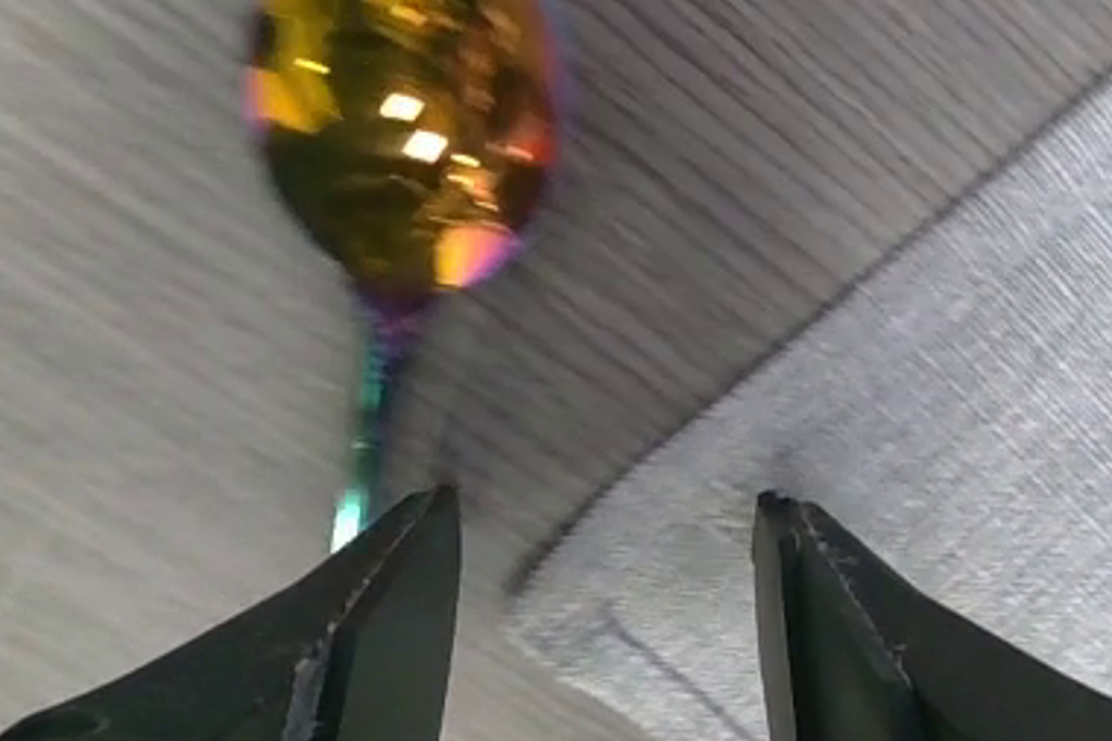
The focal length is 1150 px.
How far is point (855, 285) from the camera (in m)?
0.14
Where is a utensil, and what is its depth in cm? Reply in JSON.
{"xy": [402, 71], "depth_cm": 10.8}
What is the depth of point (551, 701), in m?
0.17
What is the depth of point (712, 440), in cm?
14.9
